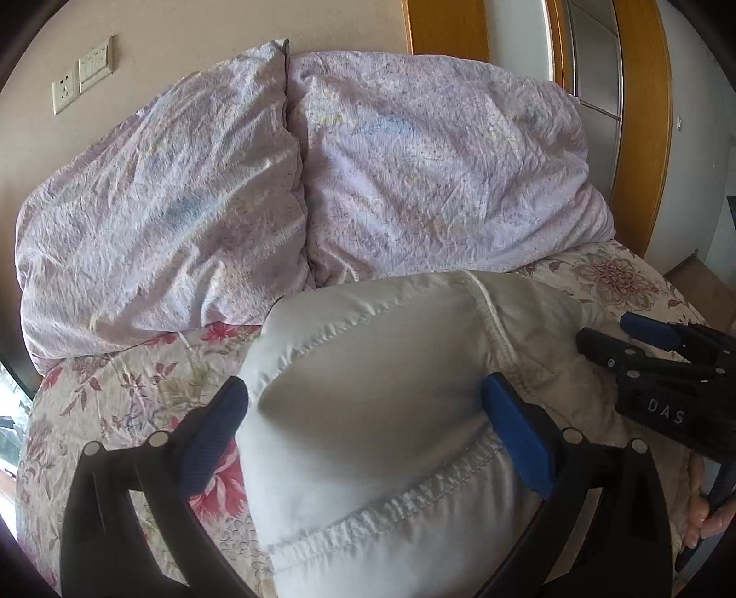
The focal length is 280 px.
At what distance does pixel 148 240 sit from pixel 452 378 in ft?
1.165

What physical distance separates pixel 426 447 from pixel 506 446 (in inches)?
1.20

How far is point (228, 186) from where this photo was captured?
271 millimetres

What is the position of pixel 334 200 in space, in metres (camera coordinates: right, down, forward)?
(-0.038, -0.120, 0.321)

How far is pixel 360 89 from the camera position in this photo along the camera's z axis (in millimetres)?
284

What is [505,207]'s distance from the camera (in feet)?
1.103

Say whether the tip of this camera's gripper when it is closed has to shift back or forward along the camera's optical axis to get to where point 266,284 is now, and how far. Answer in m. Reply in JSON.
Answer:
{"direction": "forward", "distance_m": 0.165}

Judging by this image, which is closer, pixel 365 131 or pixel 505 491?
pixel 505 491

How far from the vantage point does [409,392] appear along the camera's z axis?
0.104m

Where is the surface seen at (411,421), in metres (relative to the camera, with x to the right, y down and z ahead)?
(0.017, 0.046, 0.099)

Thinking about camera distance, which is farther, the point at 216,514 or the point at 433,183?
the point at 433,183

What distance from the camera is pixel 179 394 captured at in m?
0.237

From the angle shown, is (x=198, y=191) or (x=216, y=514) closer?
(x=216, y=514)

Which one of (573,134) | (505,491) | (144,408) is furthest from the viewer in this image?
(573,134)

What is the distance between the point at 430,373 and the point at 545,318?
79mm

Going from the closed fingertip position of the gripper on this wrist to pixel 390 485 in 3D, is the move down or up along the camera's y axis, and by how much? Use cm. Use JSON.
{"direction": "down", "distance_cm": 3.0}

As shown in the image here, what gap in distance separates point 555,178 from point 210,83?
0.514 meters

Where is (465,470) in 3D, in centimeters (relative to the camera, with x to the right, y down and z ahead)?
(3.6, 6.3, 8.6)

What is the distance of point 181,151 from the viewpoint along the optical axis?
0.245m

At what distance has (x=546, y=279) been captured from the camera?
33.2 centimetres

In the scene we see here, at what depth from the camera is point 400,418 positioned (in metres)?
0.099

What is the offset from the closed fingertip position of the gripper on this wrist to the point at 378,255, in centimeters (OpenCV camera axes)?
(1.5, -8.9, 20.4)

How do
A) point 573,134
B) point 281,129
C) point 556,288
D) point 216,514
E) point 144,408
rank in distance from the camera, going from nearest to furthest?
point 216,514
point 144,408
point 281,129
point 556,288
point 573,134

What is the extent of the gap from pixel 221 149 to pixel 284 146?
7.6 cm

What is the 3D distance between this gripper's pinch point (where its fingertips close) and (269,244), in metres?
0.220

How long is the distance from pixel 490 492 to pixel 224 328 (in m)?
0.325

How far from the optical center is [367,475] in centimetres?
8.6
